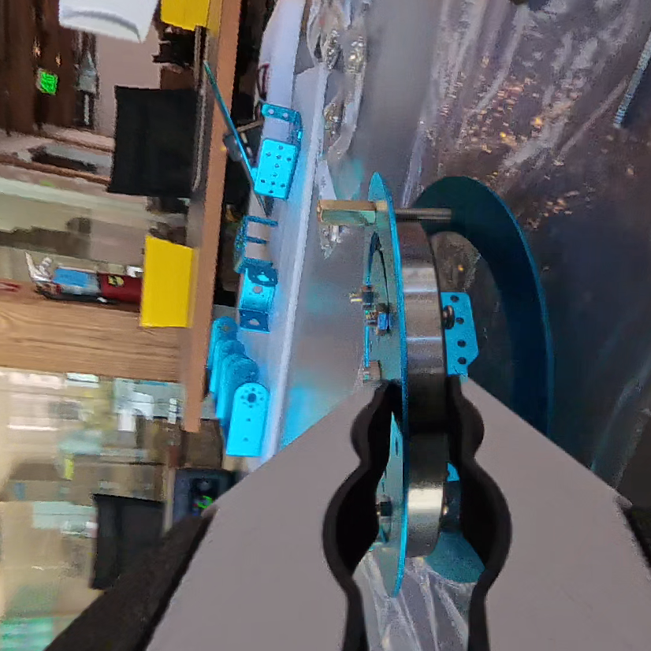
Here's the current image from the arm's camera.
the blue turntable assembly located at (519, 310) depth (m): 0.157
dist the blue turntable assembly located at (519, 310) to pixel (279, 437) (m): 0.341
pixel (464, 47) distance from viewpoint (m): 0.233
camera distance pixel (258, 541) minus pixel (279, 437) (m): -0.389
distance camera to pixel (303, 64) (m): 0.514
